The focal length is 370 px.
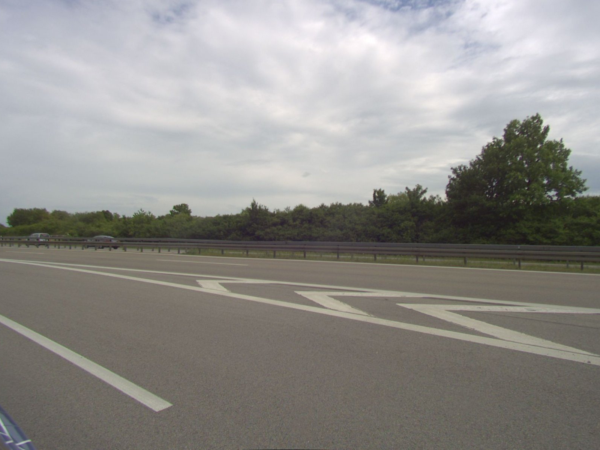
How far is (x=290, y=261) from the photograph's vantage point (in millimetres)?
19220

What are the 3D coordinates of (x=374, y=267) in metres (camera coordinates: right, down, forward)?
(3.07, 1.70, 15.60)

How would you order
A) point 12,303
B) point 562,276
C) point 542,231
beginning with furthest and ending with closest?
point 542,231, point 562,276, point 12,303

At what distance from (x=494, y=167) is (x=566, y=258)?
20.5 meters

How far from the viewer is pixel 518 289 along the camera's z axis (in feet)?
30.5

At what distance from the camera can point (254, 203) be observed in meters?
47.0

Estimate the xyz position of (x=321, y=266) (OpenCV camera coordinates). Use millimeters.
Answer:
(893, 1717, 16081)

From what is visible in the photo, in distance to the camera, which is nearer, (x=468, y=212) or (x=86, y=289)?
(x=86, y=289)

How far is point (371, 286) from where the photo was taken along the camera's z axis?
9491 mm

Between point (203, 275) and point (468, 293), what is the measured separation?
313 inches

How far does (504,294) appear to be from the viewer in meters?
8.36

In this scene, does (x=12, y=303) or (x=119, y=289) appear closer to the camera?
(x=12, y=303)

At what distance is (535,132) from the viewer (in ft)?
113

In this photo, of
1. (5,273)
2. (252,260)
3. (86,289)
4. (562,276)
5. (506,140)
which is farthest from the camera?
(506,140)

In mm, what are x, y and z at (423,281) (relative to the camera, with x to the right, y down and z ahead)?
(3463, 1557, 10658)

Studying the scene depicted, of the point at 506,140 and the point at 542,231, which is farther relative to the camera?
the point at 506,140

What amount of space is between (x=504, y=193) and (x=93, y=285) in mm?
34973

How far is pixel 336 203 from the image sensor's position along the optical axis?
150ft

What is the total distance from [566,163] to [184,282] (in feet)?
116

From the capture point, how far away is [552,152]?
3399 centimetres

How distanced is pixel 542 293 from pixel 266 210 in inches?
1538

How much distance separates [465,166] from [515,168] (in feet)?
13.2

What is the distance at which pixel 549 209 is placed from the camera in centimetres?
3286
